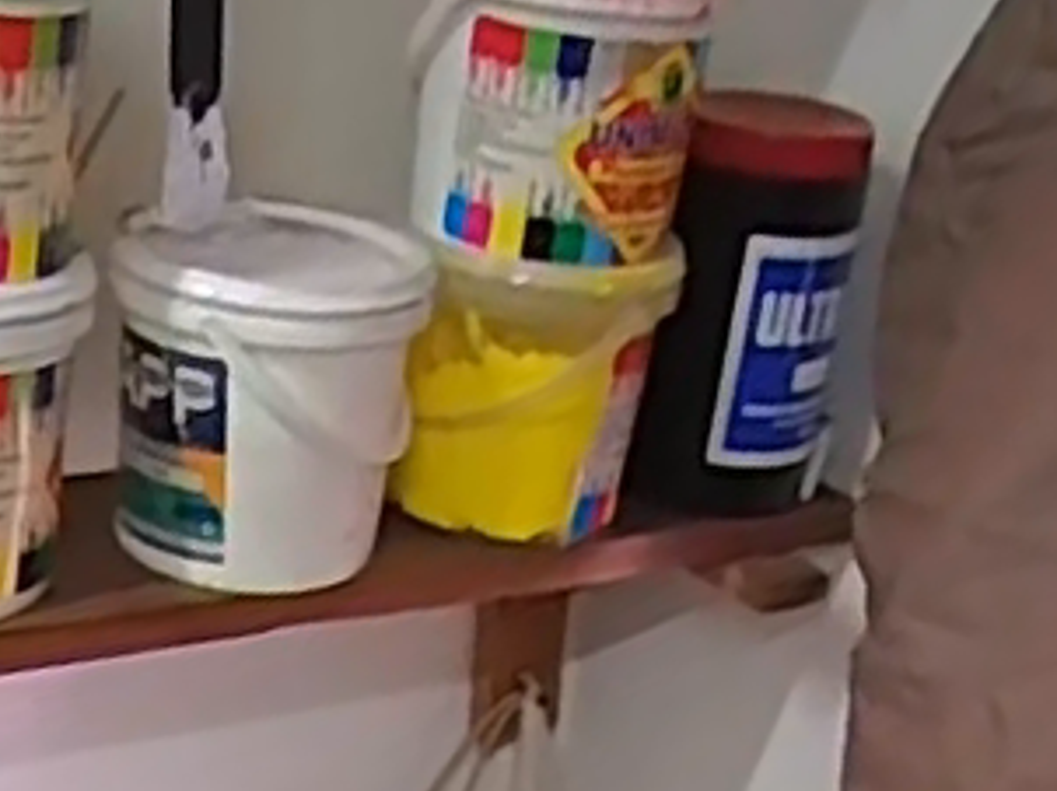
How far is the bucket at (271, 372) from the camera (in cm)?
80.8
